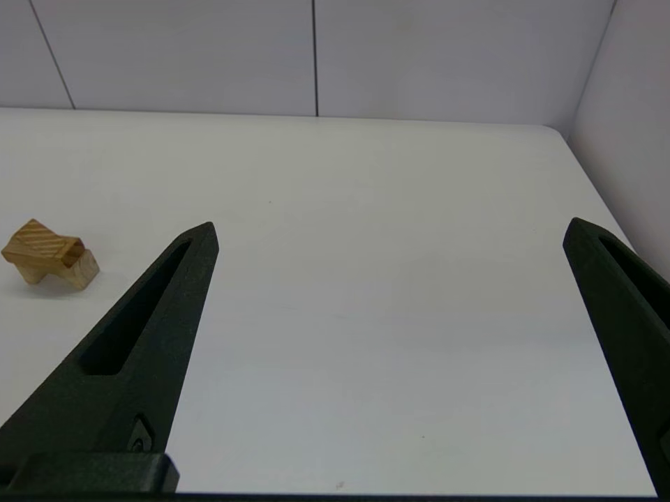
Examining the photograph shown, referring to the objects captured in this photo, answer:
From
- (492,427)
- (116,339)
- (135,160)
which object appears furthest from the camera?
(135,160)

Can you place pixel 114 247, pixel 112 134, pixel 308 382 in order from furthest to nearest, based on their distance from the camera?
1. pixel 112 134
2. pixel 114 247
3. pixel 308 382

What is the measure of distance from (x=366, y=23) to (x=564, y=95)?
0.30 metres

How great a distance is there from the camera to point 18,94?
0.70 m

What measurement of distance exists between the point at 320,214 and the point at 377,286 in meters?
0.13

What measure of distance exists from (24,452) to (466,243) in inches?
17.25

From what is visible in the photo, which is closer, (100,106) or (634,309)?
(634,309)

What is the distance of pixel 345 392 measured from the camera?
0.33 meters

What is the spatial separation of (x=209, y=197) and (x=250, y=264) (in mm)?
134

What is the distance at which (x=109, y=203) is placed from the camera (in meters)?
0.52

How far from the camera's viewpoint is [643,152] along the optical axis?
1.605ft

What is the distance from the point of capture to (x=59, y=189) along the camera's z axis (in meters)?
0.55

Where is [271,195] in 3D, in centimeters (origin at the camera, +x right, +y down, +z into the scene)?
(-7.4, -6.5, 53.2)

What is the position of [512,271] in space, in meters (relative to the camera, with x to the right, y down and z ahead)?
(0.172, 0.020, 0.430)

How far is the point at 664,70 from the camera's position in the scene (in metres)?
0.46

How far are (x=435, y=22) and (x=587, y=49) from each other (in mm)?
208

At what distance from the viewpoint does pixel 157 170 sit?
57.9 centimetres

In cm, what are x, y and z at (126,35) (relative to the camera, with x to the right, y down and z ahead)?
(-28.7, -29.7, 62.6)

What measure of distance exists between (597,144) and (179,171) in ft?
1.80

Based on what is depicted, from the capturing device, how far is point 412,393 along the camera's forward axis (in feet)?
1.09

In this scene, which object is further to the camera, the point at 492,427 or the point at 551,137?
the point at 551,137

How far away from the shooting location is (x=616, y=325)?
0.10 metres
